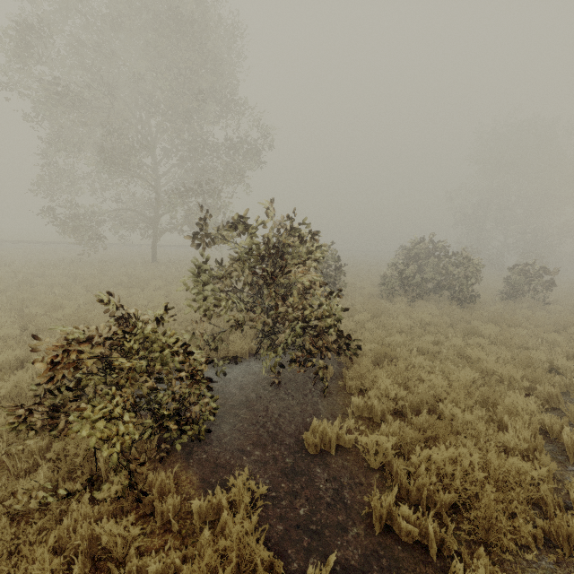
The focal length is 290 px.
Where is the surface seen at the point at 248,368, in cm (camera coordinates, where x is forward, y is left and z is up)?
(705, 94, -200)

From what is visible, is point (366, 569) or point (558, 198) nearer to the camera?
point (366, 569)

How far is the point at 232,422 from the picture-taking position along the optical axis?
498 cm

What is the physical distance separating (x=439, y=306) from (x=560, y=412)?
877 centimetres

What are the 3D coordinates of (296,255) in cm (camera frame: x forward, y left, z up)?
(591, -19, 66)

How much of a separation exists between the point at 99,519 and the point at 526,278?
19212 millimetres

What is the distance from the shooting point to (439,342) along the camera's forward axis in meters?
9.09

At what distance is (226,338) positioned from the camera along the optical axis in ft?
27.5

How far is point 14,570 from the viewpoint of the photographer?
246 cm

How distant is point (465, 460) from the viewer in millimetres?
3670

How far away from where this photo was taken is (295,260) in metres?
5.90

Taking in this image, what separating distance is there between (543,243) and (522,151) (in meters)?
11.7

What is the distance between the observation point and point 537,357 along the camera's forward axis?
809 cm

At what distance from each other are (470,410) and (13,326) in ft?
36.7

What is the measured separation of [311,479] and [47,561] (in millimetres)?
2818

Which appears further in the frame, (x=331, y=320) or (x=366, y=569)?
(x=331, y=320)

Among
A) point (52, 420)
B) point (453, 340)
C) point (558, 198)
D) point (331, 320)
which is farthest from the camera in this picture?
point (558, 198)

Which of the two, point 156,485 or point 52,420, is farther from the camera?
point 156,485

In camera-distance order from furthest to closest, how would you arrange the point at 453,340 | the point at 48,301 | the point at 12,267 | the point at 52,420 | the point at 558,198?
the point at 558,198 > the point at 12,267 > the point at 48,301 > the point at 453,340 > the point at 52,420

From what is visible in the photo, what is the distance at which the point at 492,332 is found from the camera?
30.8 ft

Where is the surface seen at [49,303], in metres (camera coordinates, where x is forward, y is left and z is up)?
(9.09, 7.51, -0.53)

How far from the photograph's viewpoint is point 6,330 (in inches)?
280
